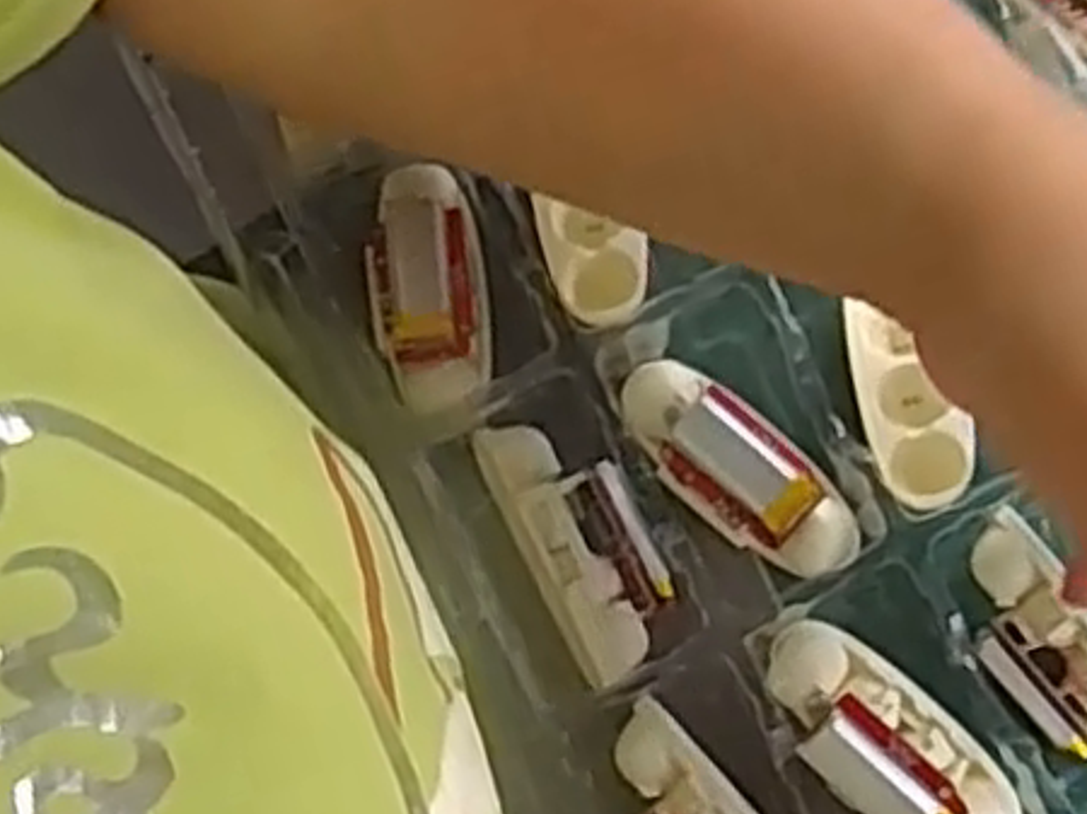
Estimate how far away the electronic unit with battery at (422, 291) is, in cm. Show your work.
Opposite edges: (408, 165), (442, 418)
Real span ≈ 5.9 cm
Span in pixels = √((442 - 408)² + (418 - 165)²) = 255 px
Focal length ≈ 1550 px
Distance = focal length · real span / span in pixels = 1550 · 5.9 / 255 = 35.9 cm
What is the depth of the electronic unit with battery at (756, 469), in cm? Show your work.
Opposite edges: (628, 373), (843, 570)
Real span ≈ 6.6 cm
Span in pixels = √((843 - 628)² + (570 - 373)²) = 292 px
Distance = focal length · real span / span in pixels = 1550 · 6.6 / 292 = 35.0 cm
